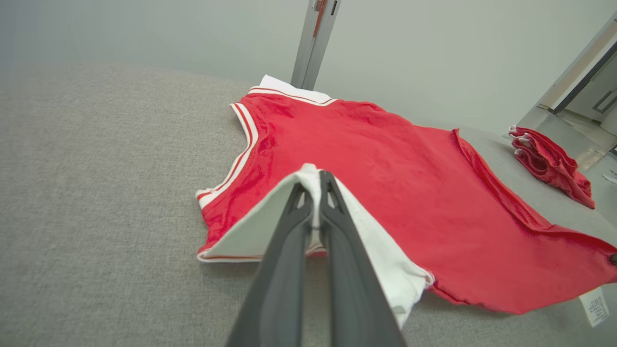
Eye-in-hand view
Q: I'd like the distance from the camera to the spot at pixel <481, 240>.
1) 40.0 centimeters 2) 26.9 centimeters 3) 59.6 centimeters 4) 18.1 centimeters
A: 2)
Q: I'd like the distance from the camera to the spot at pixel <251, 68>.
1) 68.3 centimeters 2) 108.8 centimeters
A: 1)
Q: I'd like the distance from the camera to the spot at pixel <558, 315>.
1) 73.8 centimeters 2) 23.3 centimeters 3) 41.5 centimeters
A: 2)
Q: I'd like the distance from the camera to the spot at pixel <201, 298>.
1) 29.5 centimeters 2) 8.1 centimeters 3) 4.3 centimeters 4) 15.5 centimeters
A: 4)
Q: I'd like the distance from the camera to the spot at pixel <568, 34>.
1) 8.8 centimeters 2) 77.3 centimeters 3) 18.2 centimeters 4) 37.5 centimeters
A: 2)
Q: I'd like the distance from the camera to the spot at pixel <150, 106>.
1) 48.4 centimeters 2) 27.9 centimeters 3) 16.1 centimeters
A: 2)
